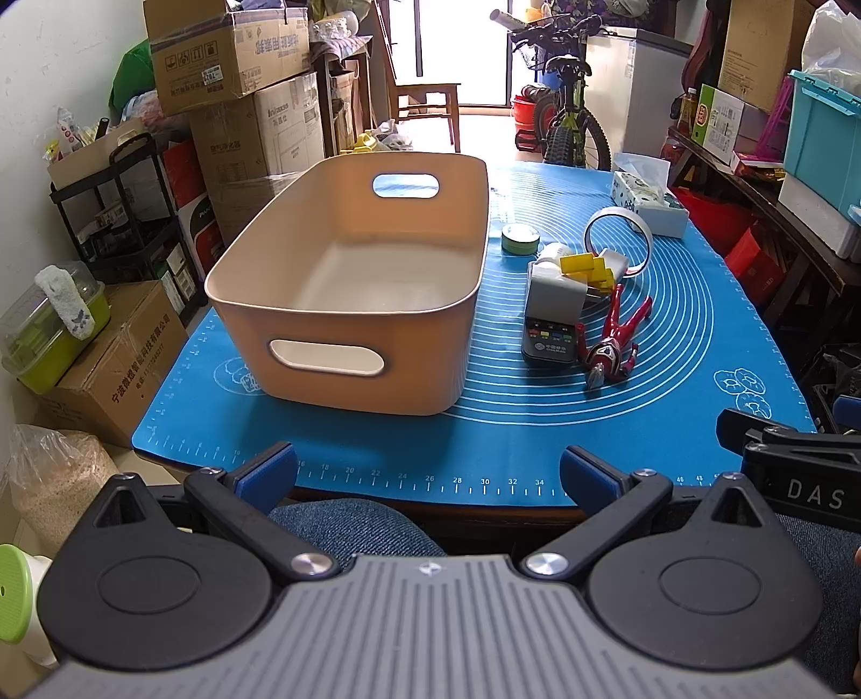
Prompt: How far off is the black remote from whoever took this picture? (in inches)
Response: about 13.1 in

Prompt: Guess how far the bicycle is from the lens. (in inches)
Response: about 31.9 in

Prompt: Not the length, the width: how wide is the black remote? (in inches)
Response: about 1.8 in

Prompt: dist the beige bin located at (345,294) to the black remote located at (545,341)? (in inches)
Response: about 8.4 in

